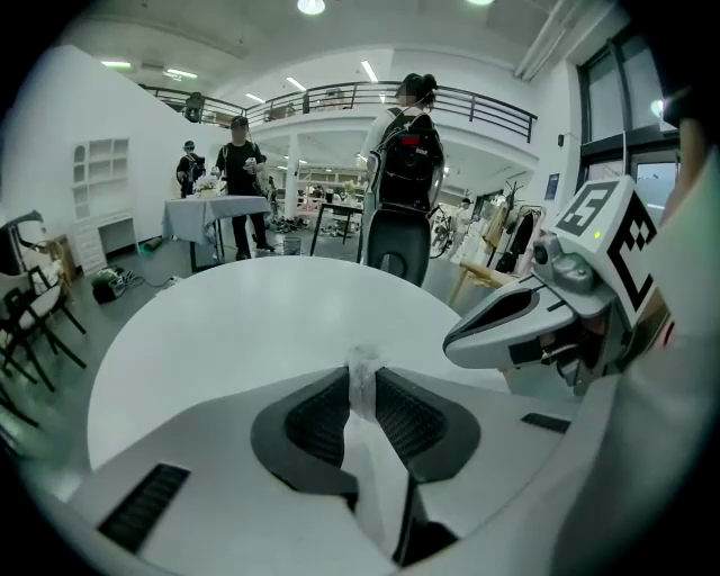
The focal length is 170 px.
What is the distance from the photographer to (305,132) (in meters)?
3.498

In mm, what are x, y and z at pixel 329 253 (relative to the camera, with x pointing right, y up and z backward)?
(-502, 488, -2691)

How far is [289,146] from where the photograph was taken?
3732mm

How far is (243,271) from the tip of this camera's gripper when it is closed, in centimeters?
33.7

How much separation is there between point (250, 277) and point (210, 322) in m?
0.128

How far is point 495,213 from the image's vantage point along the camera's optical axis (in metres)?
2.261

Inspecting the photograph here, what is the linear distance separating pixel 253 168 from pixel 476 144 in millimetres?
4016

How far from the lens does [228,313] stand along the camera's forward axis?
0.750ft

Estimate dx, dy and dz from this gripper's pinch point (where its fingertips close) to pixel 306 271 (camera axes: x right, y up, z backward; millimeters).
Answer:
(-127, 81, -258)

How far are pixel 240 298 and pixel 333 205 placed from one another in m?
1.872

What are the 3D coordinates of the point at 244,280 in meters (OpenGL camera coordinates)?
(-0.227, 0.006, -0.298)

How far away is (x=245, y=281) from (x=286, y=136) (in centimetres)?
582.0

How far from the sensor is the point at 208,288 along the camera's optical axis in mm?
253

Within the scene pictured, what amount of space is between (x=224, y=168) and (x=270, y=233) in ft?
6.513

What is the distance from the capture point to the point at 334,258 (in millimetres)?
2555

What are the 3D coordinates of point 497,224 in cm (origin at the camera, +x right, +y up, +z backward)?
(222.7, 96.7, -224.4)

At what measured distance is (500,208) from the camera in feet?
7.150

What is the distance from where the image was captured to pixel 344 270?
0.400m

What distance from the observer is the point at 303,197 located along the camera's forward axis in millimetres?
4678

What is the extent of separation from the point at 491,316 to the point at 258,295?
0.331 metres
